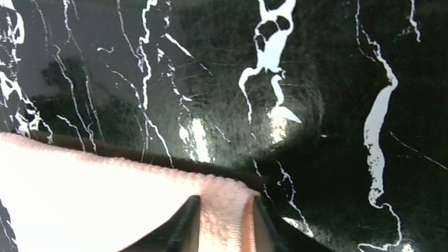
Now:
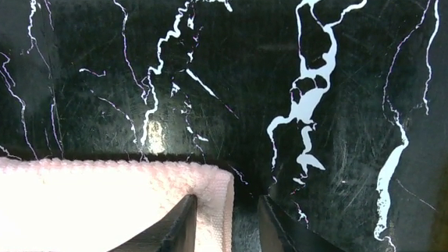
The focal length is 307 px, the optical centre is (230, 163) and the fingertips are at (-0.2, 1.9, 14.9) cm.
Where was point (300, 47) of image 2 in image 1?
out of view
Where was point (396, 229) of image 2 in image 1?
[396, 194]
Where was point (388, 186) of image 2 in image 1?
[379, 140]
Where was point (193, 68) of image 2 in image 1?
[171, 31]
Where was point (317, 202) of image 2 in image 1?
[298, 160]
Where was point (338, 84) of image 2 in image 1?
[301, 22]
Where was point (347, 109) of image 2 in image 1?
[316, 50]
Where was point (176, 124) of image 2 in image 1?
[165, 87]
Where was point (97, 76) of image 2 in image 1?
[108, 52]
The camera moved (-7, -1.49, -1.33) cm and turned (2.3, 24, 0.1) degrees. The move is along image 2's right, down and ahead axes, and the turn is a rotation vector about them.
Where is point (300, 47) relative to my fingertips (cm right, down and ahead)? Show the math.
In image 1: out of view, so can't triangulate
Depth ≈ 13.1 cm
Right of the camera = (x - centre x) · depth / focal length = (300 - 230) · 13.1 / 307 = 3.0 cm
Down from the camera = (y - centre y) · depth / focal length = (47 - 163) · 13.1 / 307 = -4.9 cm
Offset = (right, down, depth) - fingertips = (3.0, -4.9, 13.1) - (-0.2, 1.9, 14.9) = (3.2, -6.8, -1.8) cm
Is that point where the fingertips would close? no
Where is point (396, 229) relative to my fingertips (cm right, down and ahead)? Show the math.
In image 1: (396, 194)
Lens distortion: small
Corrected for the turn = (396, 194) rotated by (-2.3, -24, -0.1) degrees = (254, 202)
Disparity in x = 254 - 396 = -142 px
Pixels from centre = 254 - 230 = 24 px
Depth = (focal length · move right - pixels from centre · move ahead) / disparity = (307 · (-7) - 24 · (-1.33)) / (-142) = (-2149 - (-31.92)) / (-142) = -2117.08 / (-142) = 14.9 cm
Right of the camera = (x - centre x) · depth / focal length = (396 - 230) · 14.9 / 307 = 8.1 cm
Down from the camera = (y - centre y) · depth / focal length = (229 - 163) · 14.9 / 307 = 3.2 cm
Offset = (right, down, depth) - fingertips = (8.1, 3.2, 14.9) - (-0.2, 1.9, 14.9) = (8.3, 1.3, 0.0) cm
Is that point where the fingertips would close? no
